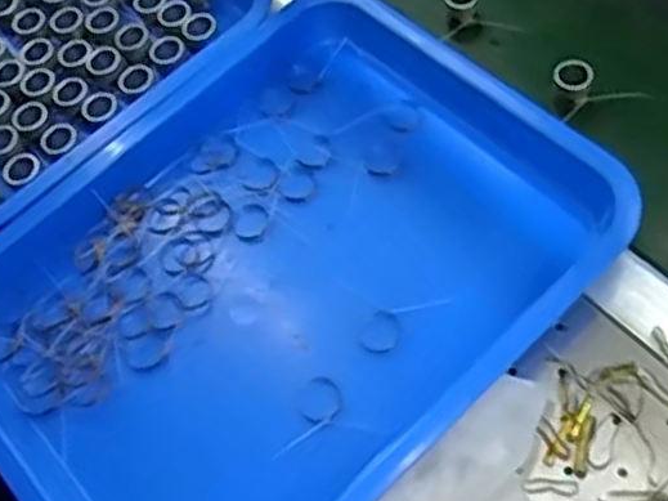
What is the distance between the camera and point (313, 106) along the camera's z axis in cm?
63.7

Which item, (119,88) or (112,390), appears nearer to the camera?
(112,390)

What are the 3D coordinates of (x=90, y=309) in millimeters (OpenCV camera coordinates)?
(-155, 37, 588)

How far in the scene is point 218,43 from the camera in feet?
2.107

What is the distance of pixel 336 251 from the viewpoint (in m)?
0.583

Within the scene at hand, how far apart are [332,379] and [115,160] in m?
0.212

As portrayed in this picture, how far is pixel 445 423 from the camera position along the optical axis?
49.6 cm

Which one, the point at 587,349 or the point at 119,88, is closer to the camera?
the point at 587,349

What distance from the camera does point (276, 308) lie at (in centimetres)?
57.2

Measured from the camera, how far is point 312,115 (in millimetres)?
634

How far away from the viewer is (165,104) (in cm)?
62.4

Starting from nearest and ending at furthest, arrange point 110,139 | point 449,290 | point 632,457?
point 632,457
point 449,290
point 110,139

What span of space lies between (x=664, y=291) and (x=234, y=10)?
35.1cm

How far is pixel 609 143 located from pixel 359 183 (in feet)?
0.546

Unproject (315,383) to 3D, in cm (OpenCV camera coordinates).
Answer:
(-1.1, 7.7, 54.4)

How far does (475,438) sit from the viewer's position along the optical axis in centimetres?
50.9

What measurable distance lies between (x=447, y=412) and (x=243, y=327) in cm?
14.1

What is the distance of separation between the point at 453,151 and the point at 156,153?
202 mm

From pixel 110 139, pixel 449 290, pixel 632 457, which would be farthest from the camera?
pixel 110 139

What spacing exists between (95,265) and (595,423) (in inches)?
12.65

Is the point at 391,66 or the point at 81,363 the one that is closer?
the point at 81,363

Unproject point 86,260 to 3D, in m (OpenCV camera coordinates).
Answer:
(-0.161, 0.006, 0.600)

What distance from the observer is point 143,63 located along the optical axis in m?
0.659
